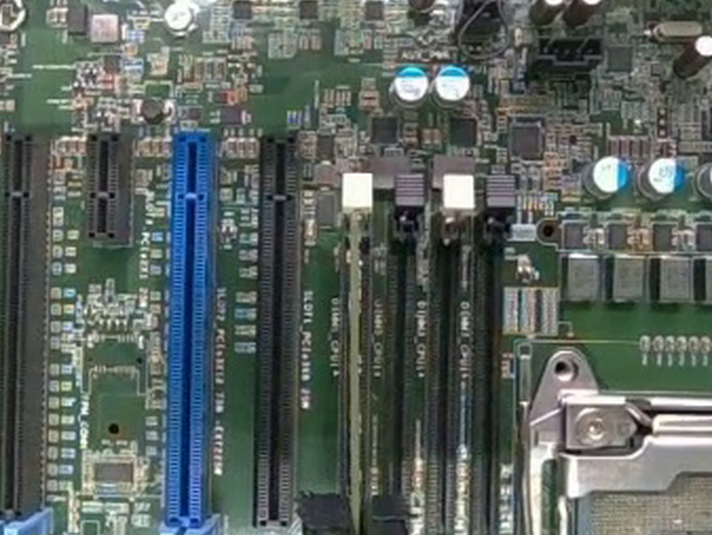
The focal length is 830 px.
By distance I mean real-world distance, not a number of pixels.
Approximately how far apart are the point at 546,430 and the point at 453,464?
0.023 metres

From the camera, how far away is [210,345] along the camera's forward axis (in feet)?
0.644

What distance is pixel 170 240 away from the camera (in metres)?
0.194

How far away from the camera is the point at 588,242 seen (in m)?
0.199

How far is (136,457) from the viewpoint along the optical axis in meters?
0.198

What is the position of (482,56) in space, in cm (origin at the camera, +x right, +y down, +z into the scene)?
(3.0, -5.0, 20.0)

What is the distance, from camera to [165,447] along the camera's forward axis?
195 mm

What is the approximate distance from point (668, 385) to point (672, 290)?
23 mm

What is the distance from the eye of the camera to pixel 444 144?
0.655 feet

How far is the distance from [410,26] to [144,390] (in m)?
0.108

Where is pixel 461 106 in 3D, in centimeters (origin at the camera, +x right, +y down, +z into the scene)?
(2.5, -3.8, 20.0)

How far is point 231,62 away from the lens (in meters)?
0.200

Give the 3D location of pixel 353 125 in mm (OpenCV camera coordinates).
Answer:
(-1, -34, 200)

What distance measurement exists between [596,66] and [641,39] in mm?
15

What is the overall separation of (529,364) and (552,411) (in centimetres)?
1.2

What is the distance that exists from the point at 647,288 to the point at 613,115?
0.042 metres

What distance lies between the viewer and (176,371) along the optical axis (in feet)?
0.630

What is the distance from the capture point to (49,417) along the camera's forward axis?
19.8 cm
